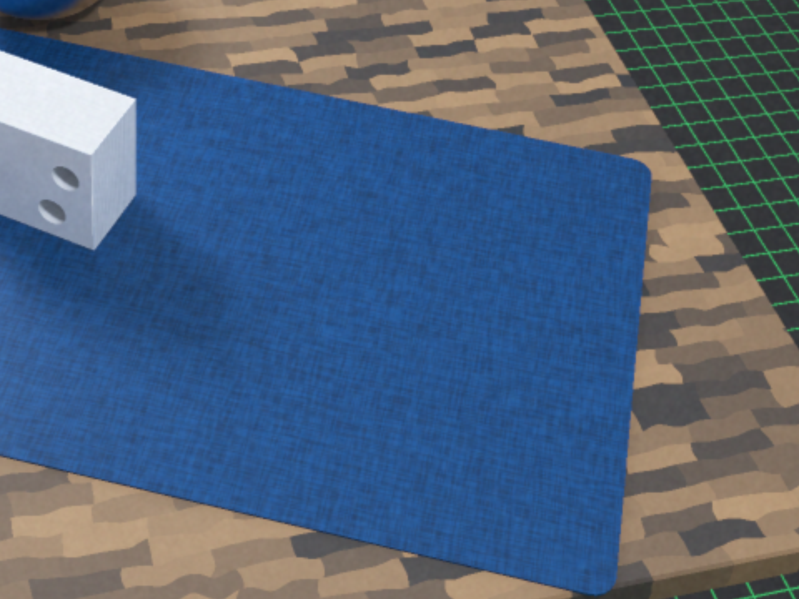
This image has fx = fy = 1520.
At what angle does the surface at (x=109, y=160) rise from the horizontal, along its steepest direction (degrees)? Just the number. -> 90
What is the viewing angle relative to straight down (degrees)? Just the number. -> 42
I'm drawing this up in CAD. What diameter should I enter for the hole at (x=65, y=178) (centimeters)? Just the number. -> 2.0
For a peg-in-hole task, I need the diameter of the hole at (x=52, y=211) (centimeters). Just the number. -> 2.0
